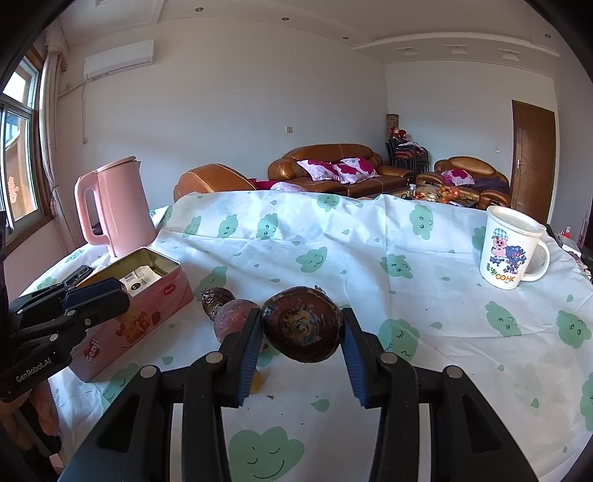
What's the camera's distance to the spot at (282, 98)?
2.489 meters
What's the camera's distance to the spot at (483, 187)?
2.350 meters
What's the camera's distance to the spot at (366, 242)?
0.368 meters
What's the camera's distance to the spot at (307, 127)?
2.875 meters
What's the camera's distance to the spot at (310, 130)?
2.923 meters
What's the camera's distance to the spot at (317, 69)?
2.585 meters
